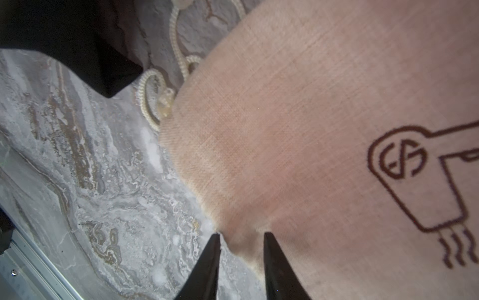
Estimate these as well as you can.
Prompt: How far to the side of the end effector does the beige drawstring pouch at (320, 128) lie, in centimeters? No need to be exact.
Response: 4 centimeters to the right

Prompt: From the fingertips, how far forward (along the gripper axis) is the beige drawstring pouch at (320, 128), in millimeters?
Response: about 20 millimeters

